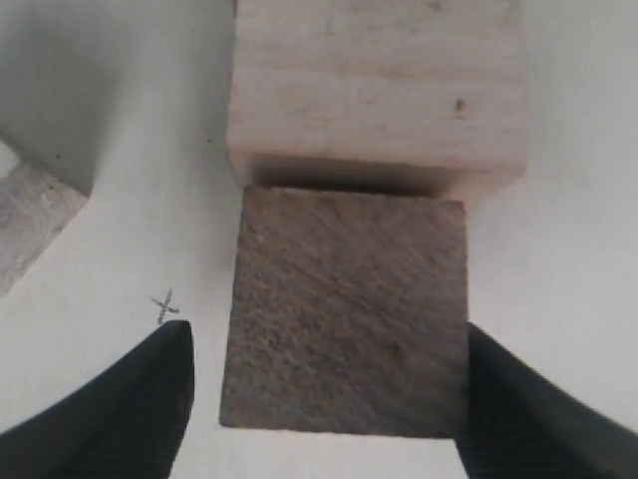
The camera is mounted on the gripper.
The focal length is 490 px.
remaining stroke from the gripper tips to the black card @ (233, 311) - Not in this picture
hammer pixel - Hammer not visible
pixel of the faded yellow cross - No faded yellow cross in this image
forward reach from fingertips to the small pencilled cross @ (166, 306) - 3.0 cm
